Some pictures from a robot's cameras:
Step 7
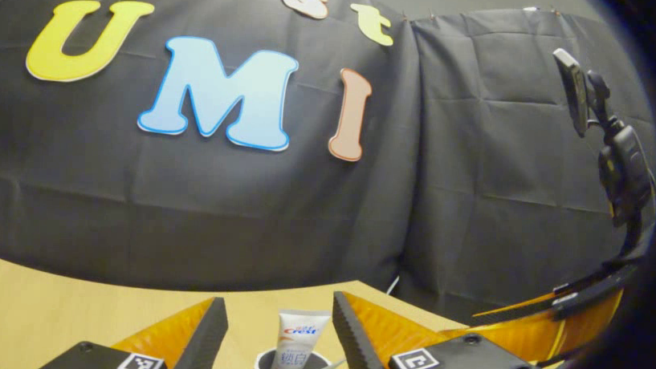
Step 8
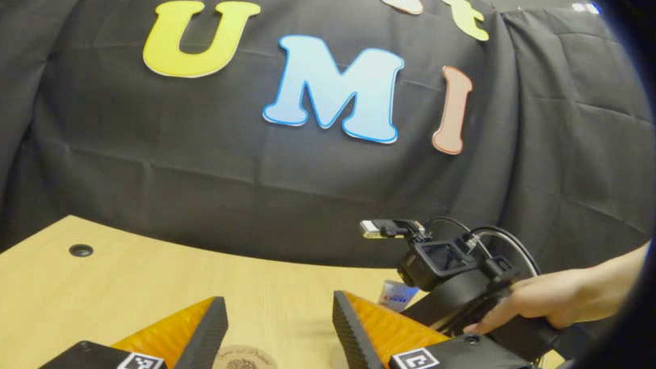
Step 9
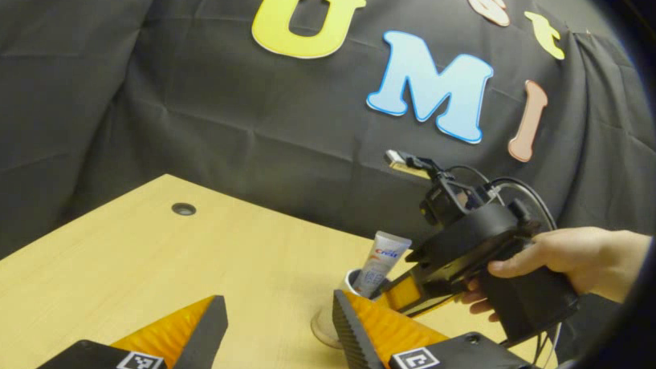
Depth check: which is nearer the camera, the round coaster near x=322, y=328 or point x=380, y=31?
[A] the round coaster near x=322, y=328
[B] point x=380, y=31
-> [A]
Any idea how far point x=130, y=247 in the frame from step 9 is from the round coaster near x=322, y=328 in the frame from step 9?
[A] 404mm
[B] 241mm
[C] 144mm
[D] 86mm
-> [A]
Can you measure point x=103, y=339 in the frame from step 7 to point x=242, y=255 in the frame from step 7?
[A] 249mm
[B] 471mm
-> [B]
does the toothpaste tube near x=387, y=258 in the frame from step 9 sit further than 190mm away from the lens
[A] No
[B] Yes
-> [B]
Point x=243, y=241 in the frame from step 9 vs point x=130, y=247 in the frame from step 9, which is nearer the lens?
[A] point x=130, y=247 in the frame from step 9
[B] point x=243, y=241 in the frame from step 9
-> [A]
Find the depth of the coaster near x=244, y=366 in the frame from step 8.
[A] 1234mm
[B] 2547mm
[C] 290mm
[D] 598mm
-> [C]
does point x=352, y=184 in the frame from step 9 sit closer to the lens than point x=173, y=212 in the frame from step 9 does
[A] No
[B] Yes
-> [A]
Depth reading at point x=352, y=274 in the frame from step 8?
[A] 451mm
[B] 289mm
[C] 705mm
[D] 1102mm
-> [C]
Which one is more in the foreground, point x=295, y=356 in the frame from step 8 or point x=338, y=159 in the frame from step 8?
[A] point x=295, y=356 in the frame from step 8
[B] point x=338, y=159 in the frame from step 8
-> [A]
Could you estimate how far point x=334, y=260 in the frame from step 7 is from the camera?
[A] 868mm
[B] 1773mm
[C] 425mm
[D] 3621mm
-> [A]
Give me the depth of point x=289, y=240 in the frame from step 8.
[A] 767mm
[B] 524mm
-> [A]
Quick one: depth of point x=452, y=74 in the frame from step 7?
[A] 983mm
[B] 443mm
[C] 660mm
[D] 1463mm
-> [A]
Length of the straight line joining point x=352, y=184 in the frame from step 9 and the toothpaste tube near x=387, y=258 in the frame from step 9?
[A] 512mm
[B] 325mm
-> [A]
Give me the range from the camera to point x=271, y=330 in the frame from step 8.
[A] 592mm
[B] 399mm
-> [B]
